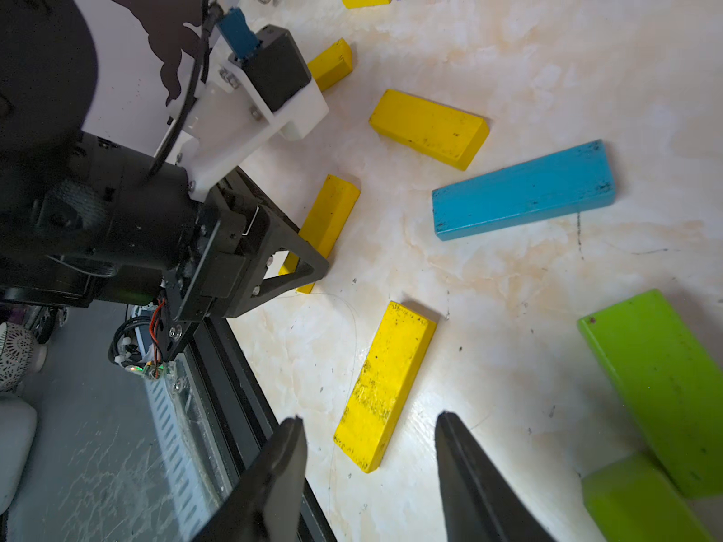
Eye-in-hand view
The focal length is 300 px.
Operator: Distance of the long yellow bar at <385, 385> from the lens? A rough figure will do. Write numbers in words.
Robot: Eighteen centimetres
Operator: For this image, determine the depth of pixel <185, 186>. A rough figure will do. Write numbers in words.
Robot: Seventeen centimetres
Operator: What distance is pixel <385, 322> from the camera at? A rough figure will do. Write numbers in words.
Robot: Nineteen centimetres
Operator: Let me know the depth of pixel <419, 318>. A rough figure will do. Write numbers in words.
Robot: Eighteen centimetres
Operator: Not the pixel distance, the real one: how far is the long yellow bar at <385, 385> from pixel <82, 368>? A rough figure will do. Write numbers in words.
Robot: Fifty-three centimetres
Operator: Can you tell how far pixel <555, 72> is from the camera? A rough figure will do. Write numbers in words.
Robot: Eighteen centimetres
